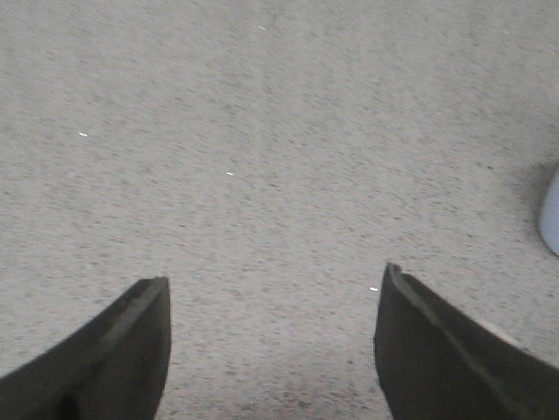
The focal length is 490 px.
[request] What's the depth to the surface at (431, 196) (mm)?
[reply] 389 mm
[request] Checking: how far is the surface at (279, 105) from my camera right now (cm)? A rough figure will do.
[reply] 44 cm
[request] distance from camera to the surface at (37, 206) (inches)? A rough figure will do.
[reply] 15 in
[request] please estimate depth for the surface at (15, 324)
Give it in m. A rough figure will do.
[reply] 0.33 m
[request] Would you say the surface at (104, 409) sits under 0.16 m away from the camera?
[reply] yes
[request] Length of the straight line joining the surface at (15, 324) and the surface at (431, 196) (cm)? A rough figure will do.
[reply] 31 cm
